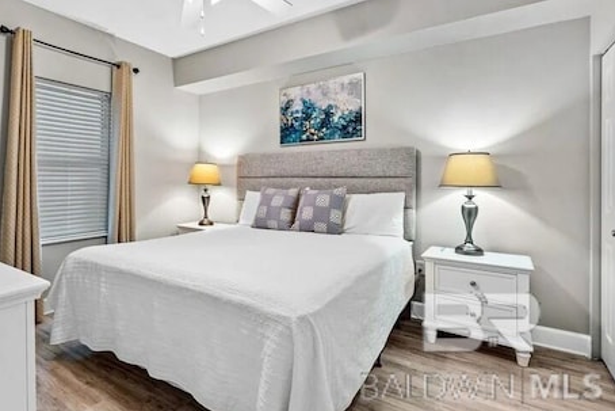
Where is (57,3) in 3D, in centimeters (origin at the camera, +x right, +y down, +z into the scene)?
(-202, -164, 265)

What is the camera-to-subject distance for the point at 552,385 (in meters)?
2.36

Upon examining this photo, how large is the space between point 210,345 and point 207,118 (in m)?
3.38

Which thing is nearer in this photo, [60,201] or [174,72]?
[60,201]

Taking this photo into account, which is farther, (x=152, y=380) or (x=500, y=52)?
(x=500, y=52)

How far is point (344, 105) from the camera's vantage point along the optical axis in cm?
354

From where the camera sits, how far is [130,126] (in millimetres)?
3501

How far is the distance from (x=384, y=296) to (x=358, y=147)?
1.67 meters

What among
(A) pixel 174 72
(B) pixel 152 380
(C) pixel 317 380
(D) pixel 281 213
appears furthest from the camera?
(A) pixel 174 72

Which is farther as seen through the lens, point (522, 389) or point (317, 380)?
point (522, 389)

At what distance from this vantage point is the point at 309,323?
1.42m

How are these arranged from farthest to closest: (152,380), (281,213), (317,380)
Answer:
(281,213)
(152,380)
(317,380)

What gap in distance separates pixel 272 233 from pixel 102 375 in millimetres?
1520

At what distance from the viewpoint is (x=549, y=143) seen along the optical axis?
2.81 metres

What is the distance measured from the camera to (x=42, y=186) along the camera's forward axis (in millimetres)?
2944

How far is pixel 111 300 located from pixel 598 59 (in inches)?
132

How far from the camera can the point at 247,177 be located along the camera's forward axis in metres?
4.06

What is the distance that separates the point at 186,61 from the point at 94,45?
3.37ft

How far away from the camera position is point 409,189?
322 cm

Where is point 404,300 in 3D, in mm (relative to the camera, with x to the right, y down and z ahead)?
(655, 655, 2761)

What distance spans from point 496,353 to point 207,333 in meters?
2.05

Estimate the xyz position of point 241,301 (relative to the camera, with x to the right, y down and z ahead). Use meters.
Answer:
(-0.28, 0.39, 1.53)

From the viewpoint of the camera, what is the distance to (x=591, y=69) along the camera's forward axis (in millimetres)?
2626
